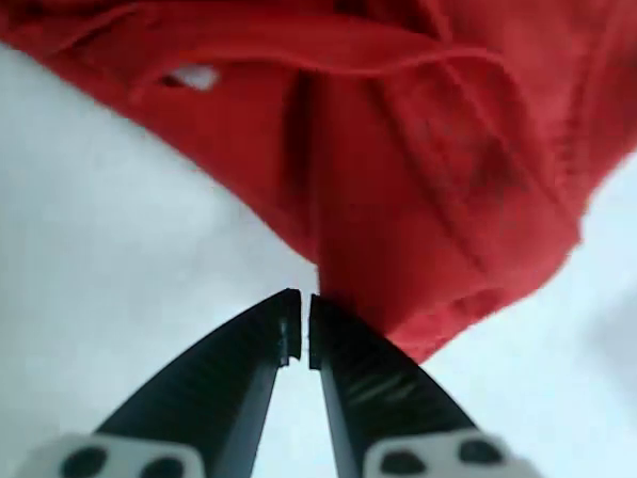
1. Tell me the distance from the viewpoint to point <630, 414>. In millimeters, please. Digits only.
175
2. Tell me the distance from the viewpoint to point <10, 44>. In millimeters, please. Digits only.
127
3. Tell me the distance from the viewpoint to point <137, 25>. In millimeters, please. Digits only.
123
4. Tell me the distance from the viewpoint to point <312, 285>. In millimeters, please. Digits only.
156
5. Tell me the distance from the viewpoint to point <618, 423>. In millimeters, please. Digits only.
176
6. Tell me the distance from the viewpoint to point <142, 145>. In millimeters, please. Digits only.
140
